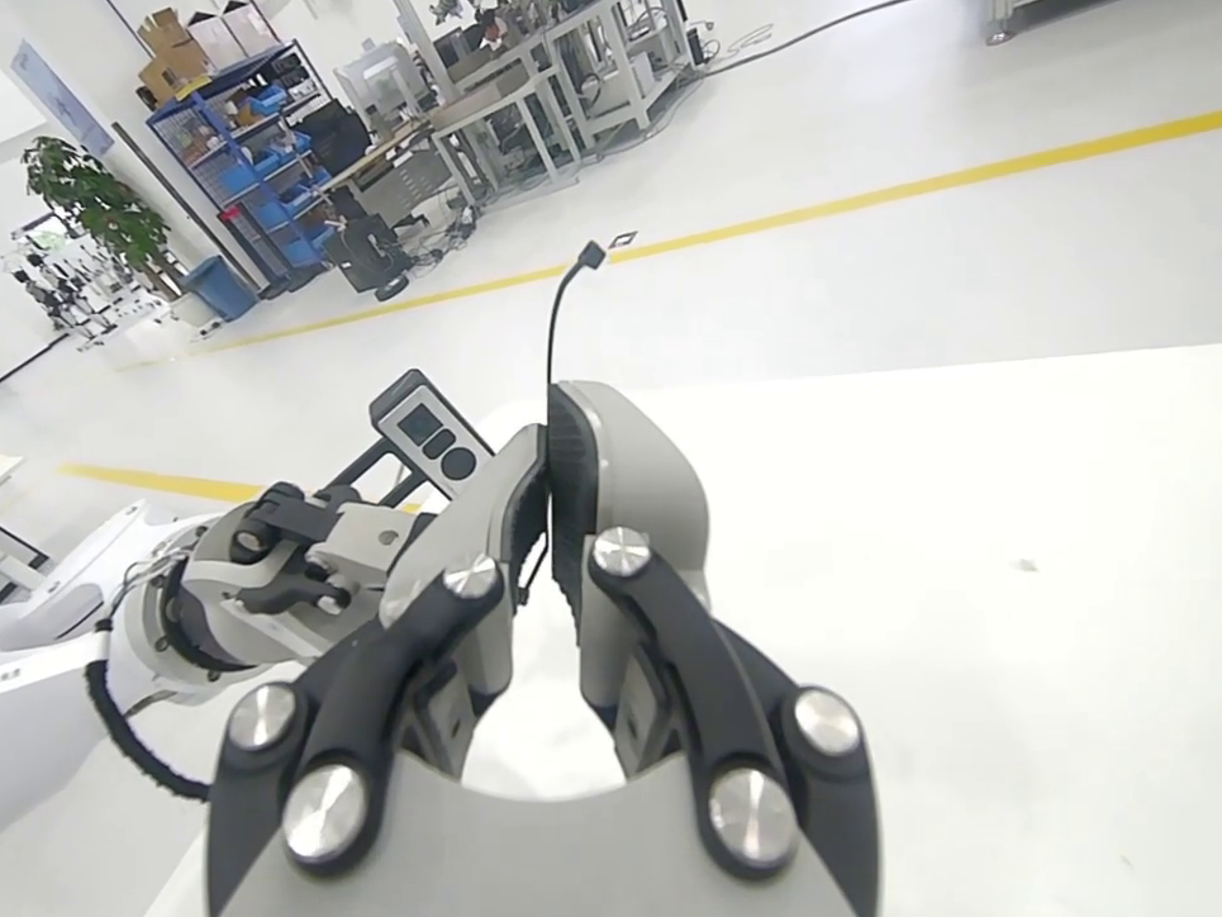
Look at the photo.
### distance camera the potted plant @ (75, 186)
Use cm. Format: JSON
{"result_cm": 447.0}

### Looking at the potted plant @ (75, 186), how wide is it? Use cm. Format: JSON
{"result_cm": 54.9}

